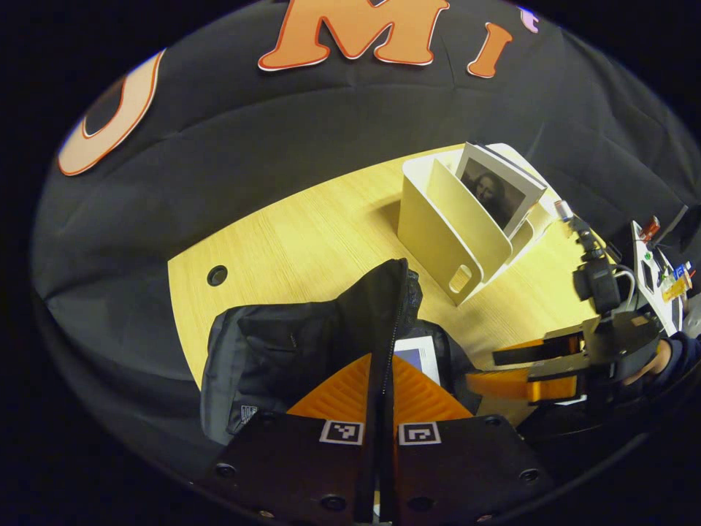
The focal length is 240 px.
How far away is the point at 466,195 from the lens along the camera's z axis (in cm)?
34.4

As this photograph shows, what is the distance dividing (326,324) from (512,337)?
0.35m

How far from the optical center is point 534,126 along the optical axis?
522mm

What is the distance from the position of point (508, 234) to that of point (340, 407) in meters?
0.39

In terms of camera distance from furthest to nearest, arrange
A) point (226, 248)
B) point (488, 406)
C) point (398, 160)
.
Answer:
point (398, 160), point (226, 248), point (488, 406)

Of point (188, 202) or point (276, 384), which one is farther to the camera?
point (188, 202)

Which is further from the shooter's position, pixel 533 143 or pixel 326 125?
pixel 533 143

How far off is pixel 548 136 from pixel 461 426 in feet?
3.66

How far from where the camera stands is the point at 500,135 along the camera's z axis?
614mm

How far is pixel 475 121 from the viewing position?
572 mm

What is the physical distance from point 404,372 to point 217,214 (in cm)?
56.6

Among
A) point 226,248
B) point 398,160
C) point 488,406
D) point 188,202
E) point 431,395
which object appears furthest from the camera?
point 398,160

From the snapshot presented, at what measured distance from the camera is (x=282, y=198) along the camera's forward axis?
0.58m

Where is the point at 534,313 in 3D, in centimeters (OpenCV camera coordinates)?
(38.4, 12.0, 36.8)

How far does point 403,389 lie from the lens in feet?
0.31

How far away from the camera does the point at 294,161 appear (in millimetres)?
486

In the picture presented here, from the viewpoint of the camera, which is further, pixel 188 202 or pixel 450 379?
pixel 188 202

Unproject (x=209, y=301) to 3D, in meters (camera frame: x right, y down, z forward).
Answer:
(-0.310, 0.091, 0.438)

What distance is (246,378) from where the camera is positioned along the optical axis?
298 millimetres

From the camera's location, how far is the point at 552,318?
0.35 m

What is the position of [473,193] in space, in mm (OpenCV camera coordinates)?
(227, -152, 375)

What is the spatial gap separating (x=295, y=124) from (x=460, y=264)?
43.7 cm

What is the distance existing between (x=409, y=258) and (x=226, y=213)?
1.489ft
